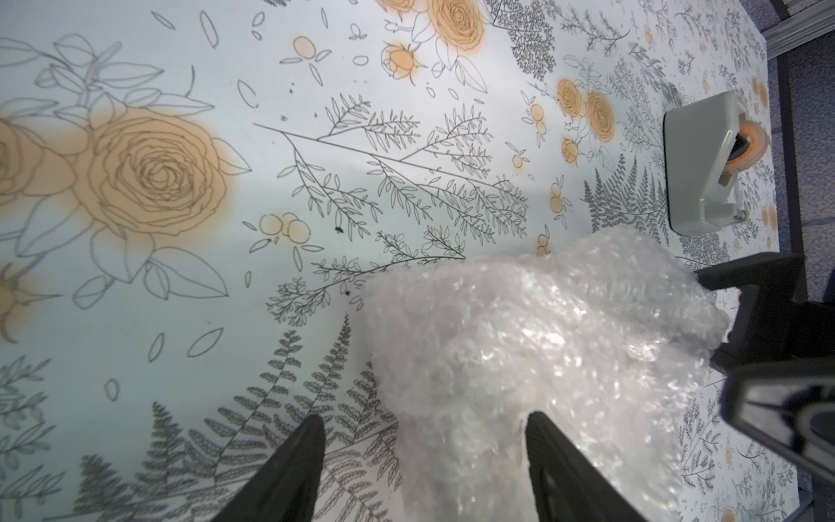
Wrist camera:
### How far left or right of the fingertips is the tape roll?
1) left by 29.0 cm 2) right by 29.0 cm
2) right by 29.0 cm

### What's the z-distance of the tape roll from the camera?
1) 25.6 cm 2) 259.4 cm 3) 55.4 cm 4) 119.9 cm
1) 25.6 cm

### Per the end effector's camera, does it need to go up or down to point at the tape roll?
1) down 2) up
2) up

